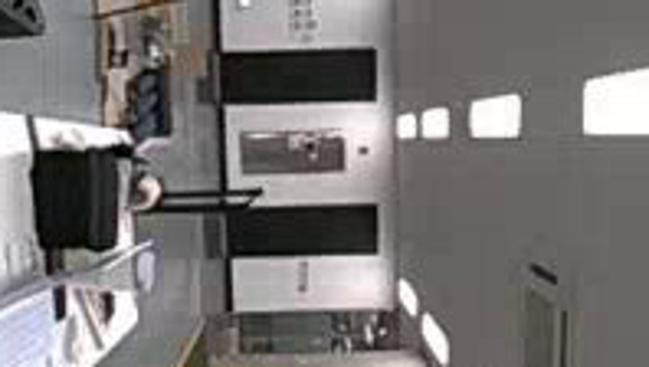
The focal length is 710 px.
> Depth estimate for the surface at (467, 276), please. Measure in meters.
6.26 m
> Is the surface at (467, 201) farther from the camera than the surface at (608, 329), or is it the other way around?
the surface at (467, 201)
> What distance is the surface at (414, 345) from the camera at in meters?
9.07 m
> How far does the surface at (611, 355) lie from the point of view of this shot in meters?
3.39 m
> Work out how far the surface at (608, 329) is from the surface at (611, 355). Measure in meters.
0.13 m
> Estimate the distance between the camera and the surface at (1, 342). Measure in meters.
1.18 m
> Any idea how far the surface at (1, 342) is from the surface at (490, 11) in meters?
5.06 m
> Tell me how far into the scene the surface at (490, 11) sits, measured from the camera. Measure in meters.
5.63 m
